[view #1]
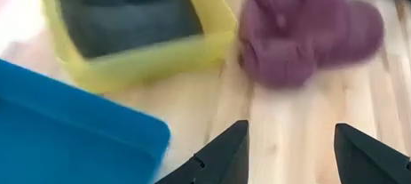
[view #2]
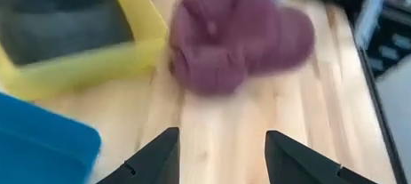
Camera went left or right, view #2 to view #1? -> left
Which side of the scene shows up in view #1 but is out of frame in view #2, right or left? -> left
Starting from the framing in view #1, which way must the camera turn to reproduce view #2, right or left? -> right
